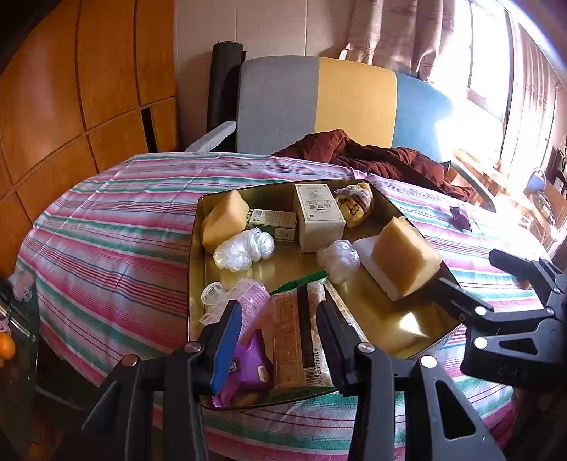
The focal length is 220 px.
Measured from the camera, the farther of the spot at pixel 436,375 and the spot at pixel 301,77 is the spot at pixel 301,77.
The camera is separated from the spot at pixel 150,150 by 972 millimeters.
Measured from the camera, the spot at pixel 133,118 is 752 millimeters away.
